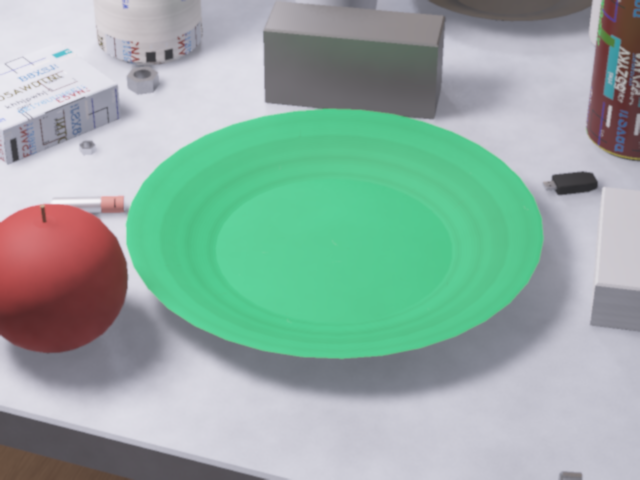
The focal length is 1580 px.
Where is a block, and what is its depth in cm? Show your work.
Position in the image: (353, 59)
Endpoints: (263, 51), (442, 68)
Size in the image = √((442 − 263)² + (68 − 51)²) = 180 px
Real size ≈ 11.9 cm
Depth = focal length × real size / size in the image = 1580 × 11.9 / 180 = 104.5 cm
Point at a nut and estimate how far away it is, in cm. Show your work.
Position in the image: (142, 80)
Endpoints: (127, 81), (158, 79)
Size in the image = √((158 − 127)² + (81 − 79)²) = 31 px
Real size ≈ 2.1 cm
Depth = focal length × real size / size in the image = 1580 × 2.1 / 31 = 107.0 cm
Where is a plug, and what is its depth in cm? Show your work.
Position in the image: (571, 183)
Endpoints: (543, 186), (597, 180)
Size in the image = √((597 − 543)² + (186 − 180)²) = 54 px
Real size ≈ 3.4 cm
Depth = focal length × real size / size in the image = 1580 × 3.4 / 54 = 99.5 cm
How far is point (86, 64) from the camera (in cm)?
105.9
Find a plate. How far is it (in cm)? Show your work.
Position in the image: (334, 233)
Endpoints: (126, 233), (542, 233)
Size in the image = 542 − 126 = 416 px
Real size ≈ 24.2 cm
Depth = focal length × real size / size in the image = 1580 × 24.2 / 416 = 91.9 cm
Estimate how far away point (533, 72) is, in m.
1.106
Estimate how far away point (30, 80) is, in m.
1.042
